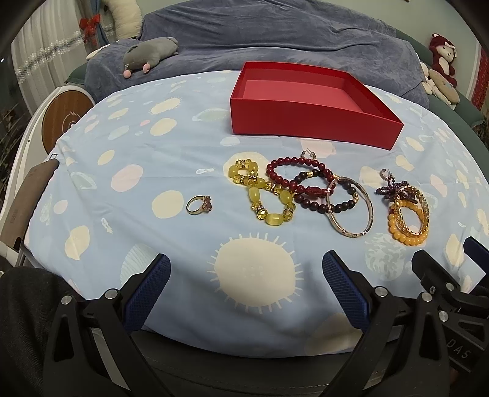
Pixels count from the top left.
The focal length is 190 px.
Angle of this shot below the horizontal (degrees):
53
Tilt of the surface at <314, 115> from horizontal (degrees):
90
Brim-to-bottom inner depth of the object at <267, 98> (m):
0.047
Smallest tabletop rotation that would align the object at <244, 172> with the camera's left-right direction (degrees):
52
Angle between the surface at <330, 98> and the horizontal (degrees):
1
